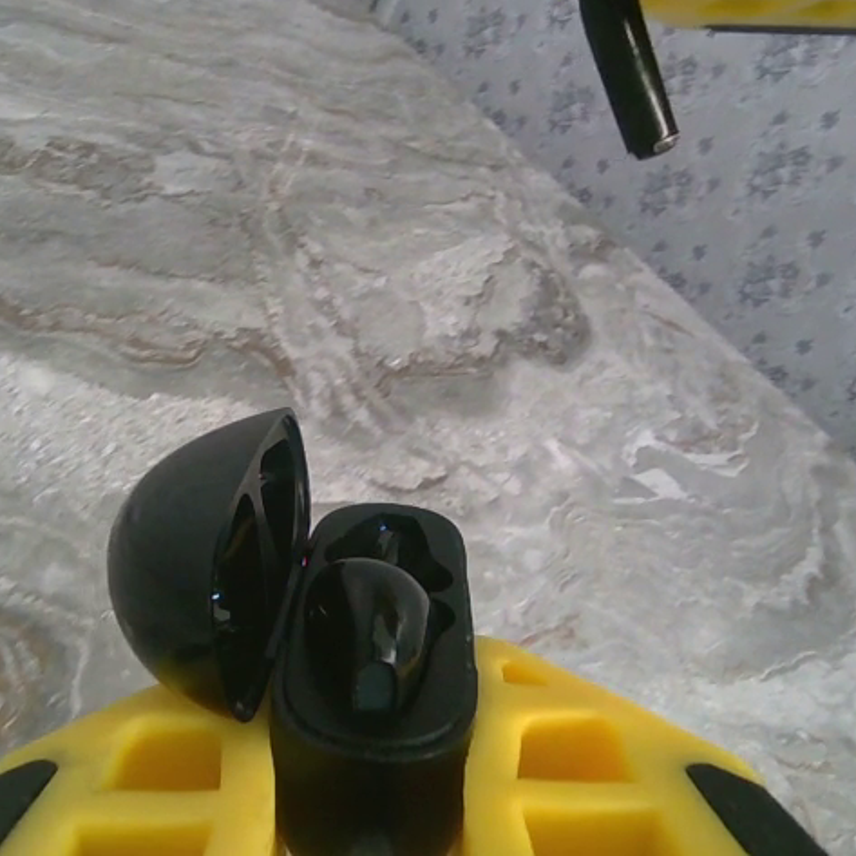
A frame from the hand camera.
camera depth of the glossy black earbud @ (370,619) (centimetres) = 7
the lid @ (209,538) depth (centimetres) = 6
